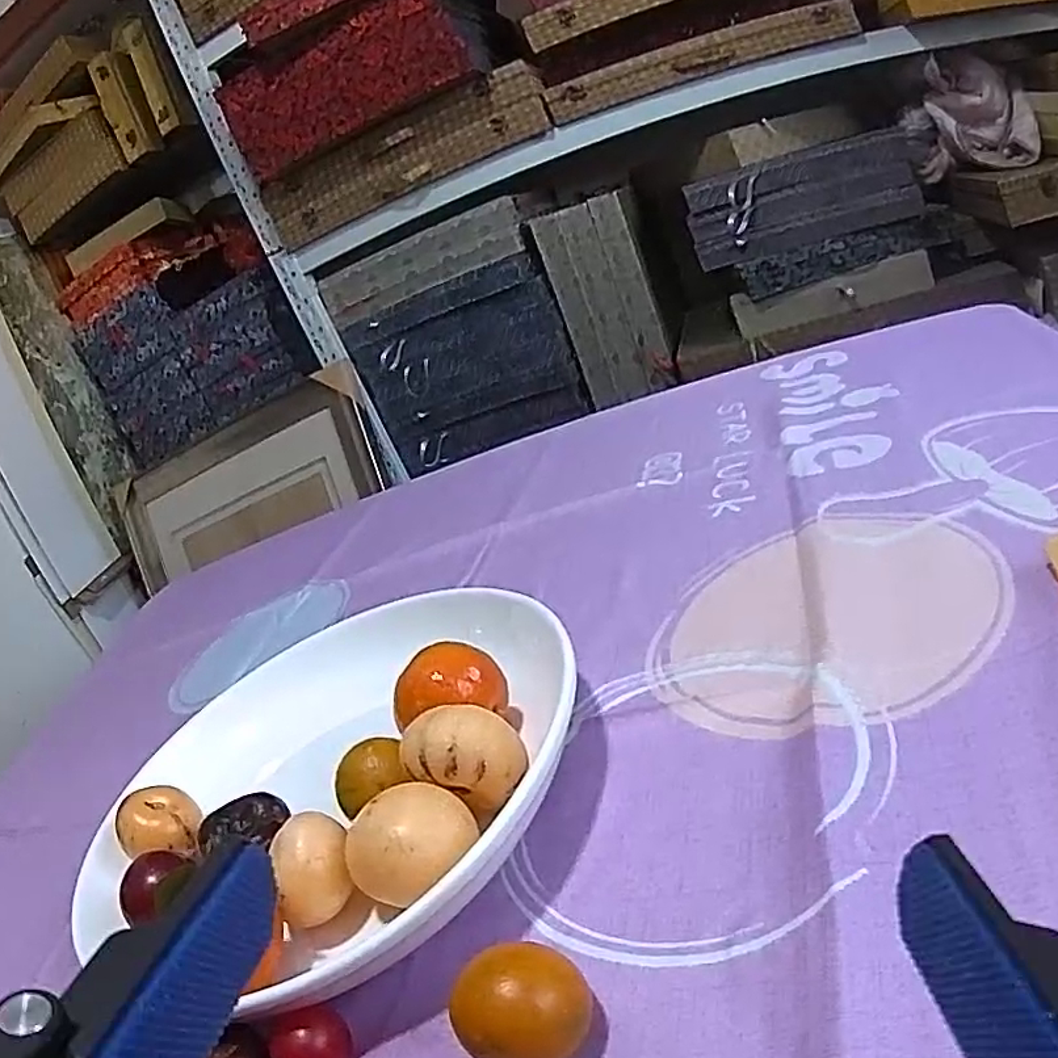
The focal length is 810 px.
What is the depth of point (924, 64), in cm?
101.3
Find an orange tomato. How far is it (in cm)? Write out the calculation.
Pixel: (448, 671)
Edges: (394, 689), (501, 673)
Apparent size = √((501 − 394)² + (689 − 673)²) = 108 px
Actual size ≈ 4.4 cm
Distance from the camera = focal length × actual size ÷ apparent size = 810 × 4.4 ÷ 108 = 33.0 cm
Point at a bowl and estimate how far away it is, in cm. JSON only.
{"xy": [280, 731], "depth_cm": 41.3}
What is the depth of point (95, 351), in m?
1.522
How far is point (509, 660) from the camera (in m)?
0.368
